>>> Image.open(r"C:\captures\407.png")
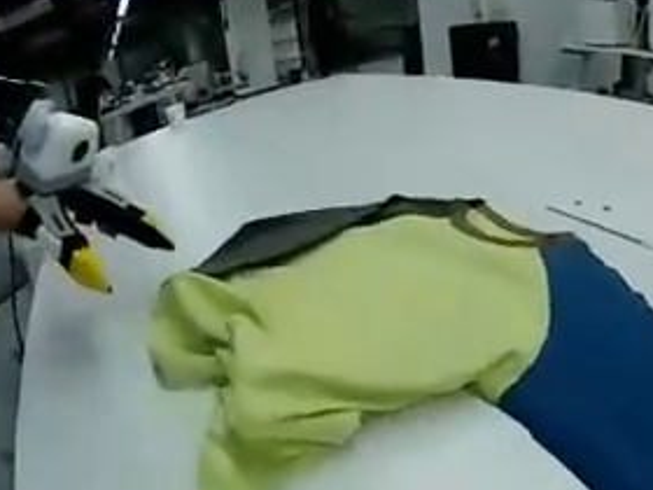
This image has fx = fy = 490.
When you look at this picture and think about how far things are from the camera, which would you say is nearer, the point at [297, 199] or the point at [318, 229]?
the point at [318, 229]
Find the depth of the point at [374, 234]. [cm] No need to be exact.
48 cm
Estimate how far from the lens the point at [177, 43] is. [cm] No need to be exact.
520 cm
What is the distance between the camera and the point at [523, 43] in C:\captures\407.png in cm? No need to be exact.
245 cm
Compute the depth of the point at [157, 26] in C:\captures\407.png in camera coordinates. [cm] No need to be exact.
504 cm
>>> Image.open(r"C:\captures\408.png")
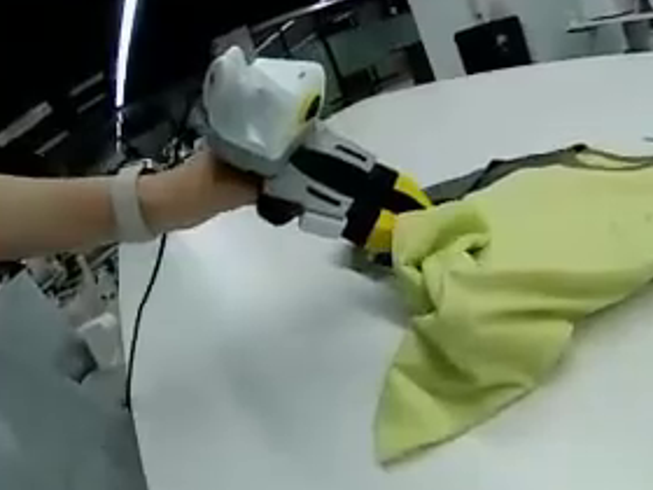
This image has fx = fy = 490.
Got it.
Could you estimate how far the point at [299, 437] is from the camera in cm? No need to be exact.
27 cm
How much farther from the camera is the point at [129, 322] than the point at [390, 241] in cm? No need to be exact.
32 cm
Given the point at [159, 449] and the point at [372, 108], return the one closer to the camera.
the point at [159, 449]
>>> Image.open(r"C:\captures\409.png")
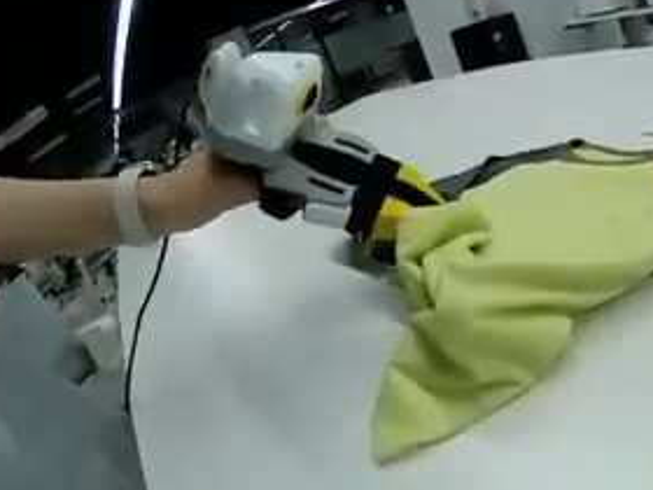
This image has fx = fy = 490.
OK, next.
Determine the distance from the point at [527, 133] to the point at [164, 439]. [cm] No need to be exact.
54 cm
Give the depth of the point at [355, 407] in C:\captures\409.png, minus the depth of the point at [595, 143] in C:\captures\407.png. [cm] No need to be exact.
-38 cm
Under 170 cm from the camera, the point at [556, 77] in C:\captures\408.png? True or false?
true
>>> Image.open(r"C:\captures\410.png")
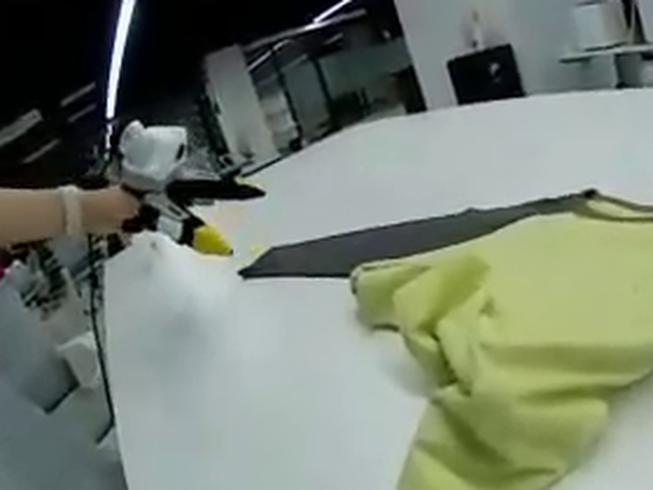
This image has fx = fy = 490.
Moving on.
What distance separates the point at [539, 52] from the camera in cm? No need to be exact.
254 cm
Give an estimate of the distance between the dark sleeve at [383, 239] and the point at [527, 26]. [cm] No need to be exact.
252 cm
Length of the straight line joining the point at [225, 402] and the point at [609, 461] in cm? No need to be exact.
30 cm
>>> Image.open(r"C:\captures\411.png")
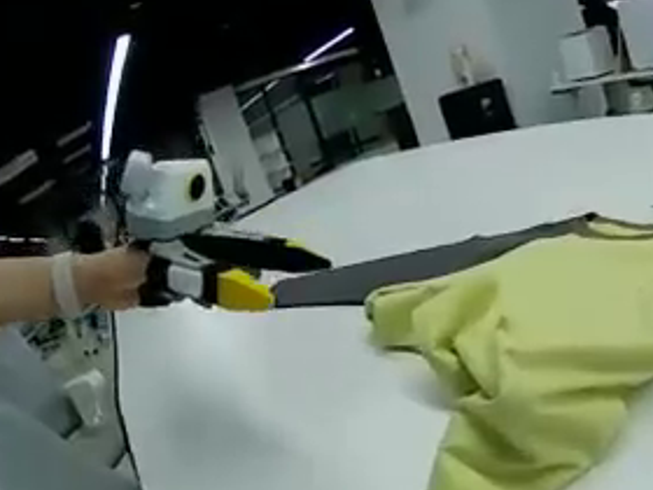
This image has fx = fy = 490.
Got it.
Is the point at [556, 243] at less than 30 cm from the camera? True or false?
false
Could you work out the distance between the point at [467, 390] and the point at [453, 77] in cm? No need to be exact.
293 cm
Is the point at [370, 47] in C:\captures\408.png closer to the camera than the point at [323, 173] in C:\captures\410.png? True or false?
false
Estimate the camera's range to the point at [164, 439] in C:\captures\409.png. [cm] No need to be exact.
34 cm
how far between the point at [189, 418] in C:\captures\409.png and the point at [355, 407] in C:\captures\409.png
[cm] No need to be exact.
15 cm
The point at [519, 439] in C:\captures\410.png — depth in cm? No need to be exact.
19 cm
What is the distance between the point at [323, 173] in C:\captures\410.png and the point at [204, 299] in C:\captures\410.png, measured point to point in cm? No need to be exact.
60 cm
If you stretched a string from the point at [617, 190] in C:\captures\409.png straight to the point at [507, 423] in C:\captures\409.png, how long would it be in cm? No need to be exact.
24 cm
